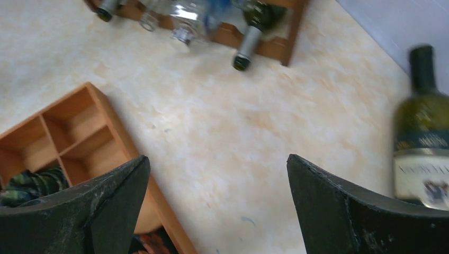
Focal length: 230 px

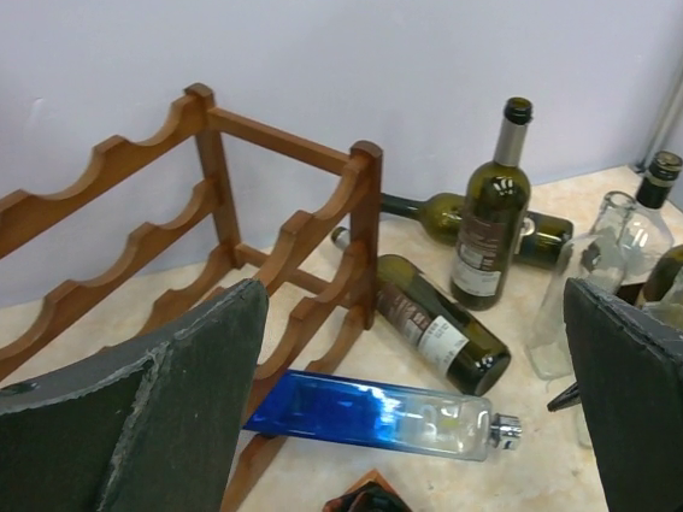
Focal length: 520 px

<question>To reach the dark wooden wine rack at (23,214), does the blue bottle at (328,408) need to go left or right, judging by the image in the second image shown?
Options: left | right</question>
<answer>left</answer>
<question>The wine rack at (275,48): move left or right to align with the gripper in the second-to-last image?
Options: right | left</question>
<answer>left</answer>
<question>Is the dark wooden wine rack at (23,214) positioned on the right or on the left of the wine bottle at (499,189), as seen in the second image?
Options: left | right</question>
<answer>left</answer>
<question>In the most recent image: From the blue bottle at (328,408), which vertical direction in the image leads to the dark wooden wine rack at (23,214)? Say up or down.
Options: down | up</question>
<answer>up</answer>
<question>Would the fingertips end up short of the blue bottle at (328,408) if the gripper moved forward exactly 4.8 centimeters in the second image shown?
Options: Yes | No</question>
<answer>Yes</answer>
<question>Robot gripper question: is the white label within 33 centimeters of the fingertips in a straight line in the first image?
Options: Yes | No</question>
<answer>Yes</answer>
